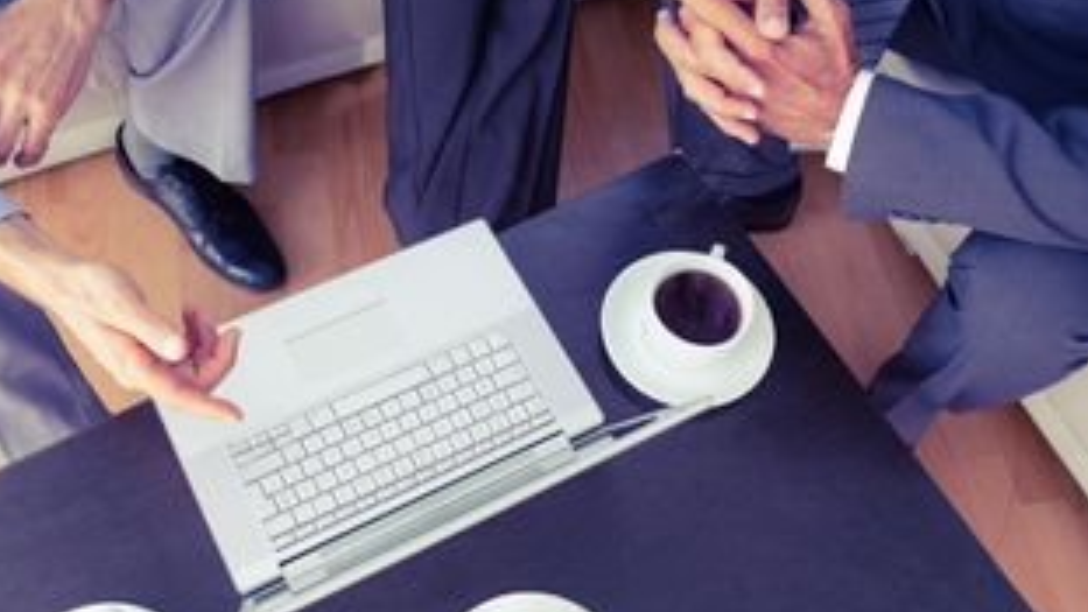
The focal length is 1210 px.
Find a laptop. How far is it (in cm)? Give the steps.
Location: (386, 424)
Edge pixels: (204, 515), (554, 340)
Span in the image = sqrt((554 - 204)^2 + (515 - 340)^2) = 391 px
True span: about 33.2 cm
Depth = focal length * true span / span in the image = 1210 * 33.2 / 391 = 102.7 cm
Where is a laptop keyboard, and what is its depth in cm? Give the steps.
Location: (390, 442)
Edge pixels: (253, 501), (530, 379)
Span in the image = sqrt((530 - 253)^2 + (501 - 379)^2) = 303 px
True span: about 25.4 cm
Depth = focal length * true span / span in the image = 1210 * 25.4 / 303 = 101.4 cm
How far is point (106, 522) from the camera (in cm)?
100.6
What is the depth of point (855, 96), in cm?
109.8
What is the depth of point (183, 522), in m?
1.003
